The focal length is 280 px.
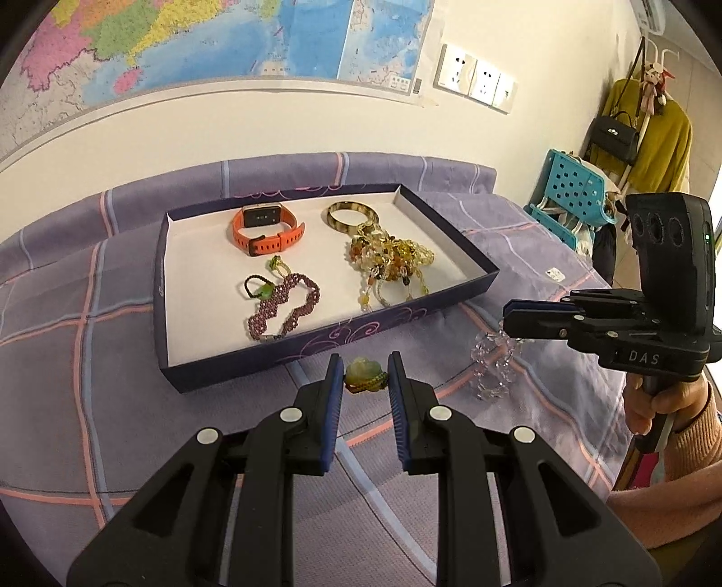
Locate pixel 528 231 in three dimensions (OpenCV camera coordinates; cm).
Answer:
(29.0, -10.5, 42.0)

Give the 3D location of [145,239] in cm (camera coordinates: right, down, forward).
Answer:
(-23.4, -5.5, 22.8)

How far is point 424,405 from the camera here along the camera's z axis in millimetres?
86

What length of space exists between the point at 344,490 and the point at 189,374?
0.112 metres

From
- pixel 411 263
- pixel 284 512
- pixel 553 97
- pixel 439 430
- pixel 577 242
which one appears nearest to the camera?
pixel 284 512

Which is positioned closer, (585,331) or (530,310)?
(585,331)

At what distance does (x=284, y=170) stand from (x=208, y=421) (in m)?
0.316

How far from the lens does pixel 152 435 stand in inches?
4.60

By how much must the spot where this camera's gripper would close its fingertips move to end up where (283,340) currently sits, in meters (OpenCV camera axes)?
(-0.047, -0.006, 0.028)

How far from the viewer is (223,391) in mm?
154

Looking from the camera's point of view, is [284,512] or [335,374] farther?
[335,374]

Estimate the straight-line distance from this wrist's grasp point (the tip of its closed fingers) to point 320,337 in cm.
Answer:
5.3

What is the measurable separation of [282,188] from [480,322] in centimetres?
29.8

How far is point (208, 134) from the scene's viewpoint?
26.7 centimetres

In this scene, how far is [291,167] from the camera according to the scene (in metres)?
0.343

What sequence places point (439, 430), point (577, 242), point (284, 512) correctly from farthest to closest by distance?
point (577, 242)
point (439, 430)
point (284, 512)

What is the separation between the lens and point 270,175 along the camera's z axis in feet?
1.087

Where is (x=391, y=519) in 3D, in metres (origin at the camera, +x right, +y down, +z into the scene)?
(0.016, 0.129, 0.118)

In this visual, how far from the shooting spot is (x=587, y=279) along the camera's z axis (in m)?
0.357

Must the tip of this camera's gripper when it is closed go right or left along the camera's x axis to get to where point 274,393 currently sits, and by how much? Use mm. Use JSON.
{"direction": "left", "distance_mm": 57}

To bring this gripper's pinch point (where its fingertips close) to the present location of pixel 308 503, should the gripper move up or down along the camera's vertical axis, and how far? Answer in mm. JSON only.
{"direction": "down", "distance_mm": 82}

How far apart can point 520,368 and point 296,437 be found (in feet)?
0.703

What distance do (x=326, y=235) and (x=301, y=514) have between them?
0.832 feet

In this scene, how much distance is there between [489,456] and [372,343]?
0.146m

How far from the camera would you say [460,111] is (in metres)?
0.432

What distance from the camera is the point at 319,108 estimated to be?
0.321m

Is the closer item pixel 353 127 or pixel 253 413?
pixel 253 413
